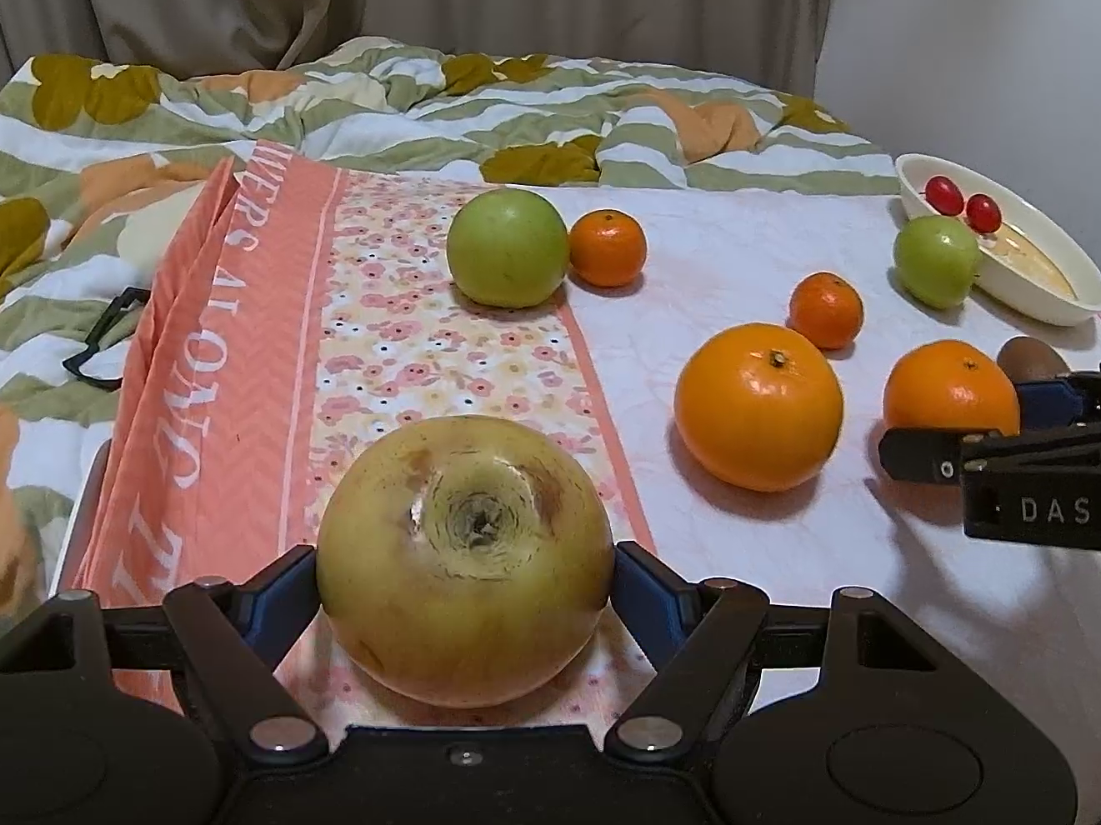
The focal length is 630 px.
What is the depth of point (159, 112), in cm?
78.0
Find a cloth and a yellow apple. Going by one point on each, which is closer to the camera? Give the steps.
Cloth: pixel (384, 342), depth ≈ 25.4 cm
Yellow apple: pixel (463, 560), depth ≈ 11.7 cm
Comparison: 11.7 < 25.4
Closer: yellow apple
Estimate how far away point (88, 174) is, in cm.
70.3
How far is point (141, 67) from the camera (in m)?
0.805
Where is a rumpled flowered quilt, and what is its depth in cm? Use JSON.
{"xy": [9, 233], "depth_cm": 64.3}
